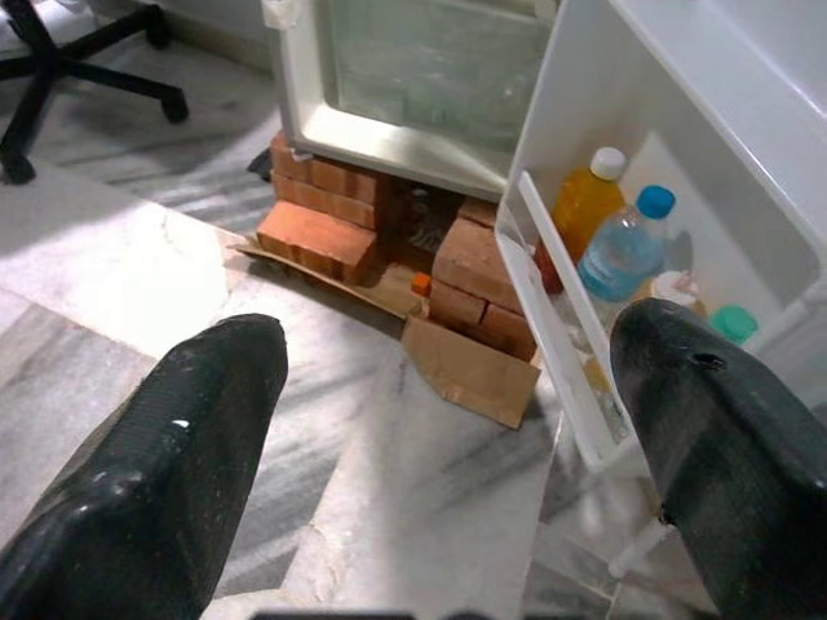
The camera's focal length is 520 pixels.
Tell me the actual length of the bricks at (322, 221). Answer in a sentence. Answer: I make the bricks at (322, 221) about 20.5 centimetres.
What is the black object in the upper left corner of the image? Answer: It is the wheeled base of an office chair.
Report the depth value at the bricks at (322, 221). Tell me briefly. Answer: Roughly 93.8 centimetres from the viewpoint.
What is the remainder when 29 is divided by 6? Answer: Five
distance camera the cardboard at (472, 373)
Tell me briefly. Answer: Estimated at 83.4 centimetres.
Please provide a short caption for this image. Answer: Gripper facing an open refrigerator
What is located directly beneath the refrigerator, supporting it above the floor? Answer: Stacks of bricks
